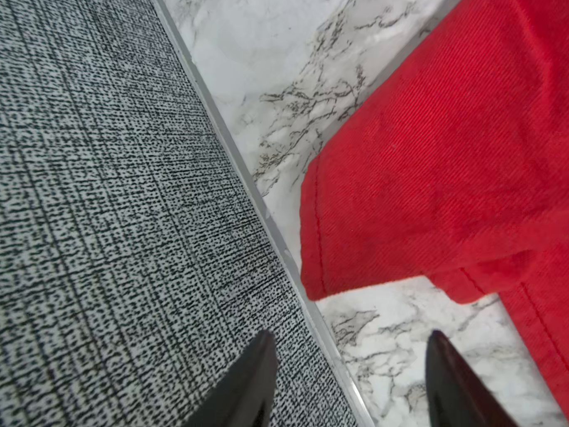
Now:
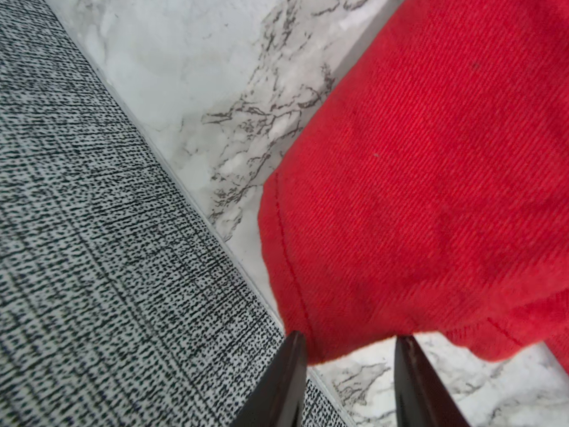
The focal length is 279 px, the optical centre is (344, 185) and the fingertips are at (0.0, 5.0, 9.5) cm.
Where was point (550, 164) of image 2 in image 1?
[516, 161]
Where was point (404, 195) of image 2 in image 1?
[411, 176]
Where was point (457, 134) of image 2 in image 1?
[455, 135]
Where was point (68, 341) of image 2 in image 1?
[138, 250]
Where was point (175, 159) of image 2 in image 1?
[235, 126]
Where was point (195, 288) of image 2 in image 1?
[230, 237]
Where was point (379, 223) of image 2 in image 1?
[389, 194]
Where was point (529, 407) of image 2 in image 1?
[487, 359]
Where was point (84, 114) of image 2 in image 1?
[165, 85]
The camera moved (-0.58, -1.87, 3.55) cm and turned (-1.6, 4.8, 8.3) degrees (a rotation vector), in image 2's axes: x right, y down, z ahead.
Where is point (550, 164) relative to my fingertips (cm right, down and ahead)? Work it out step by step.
In image 1: (516, 161)
Lens distortion: small
Without the rotation = (516, 161) rotated by (1.6, -4.8, -8.3) degrees = (480, 132)
Disparity in x = 480 - 550 = -70 px
Pixels from centre = 480 - 344 = 136 px
Depth = (focal length * move right - pixels from centre * move ahead) / disparity = (279 * (-0.58) - 136 * 3.55) / (-70) = (-161.82 - 482.8) / (-70) = -644.62 / (-70) = 9.2 cm
Right of the camera = (x - centre x) * depth / focal length = (550 - 344) * 9.2 / 279 = 6.8 cm
Down from the camera = (y - centre y) * depth / focal length = (164 - 185) * 9.2 / 279 = -0.7 cm
Offset = (right, down, depth) - fingertips = (6.8, -0.7, 9.2) - (0.0, 5.0, 9.5) = (6.8, -5.7, -0.3) cm
Between the fingers? no
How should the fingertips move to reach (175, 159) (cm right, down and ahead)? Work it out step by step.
In image 1: (235, 126)
Lens distortion: small, but non-square pixels can throw off triangulation
Depth: about 16.2 cm
Right of the camera = (x - centre x) * depth / focal length = (175 - 344) * 16.2 / 279 = -9.8 cm
Down from the camera = (y - centre y) * depth / focal length = (159 - 185) * 16.2 / 279 = -1.5 cm
Offset = (right, down, depth) - fingertips = (-9.8, -1.5, 16.2) - (0.0, 5.0, 9.5) = (-9.8, -6.5, 6.7) cm
Between the fingers? no
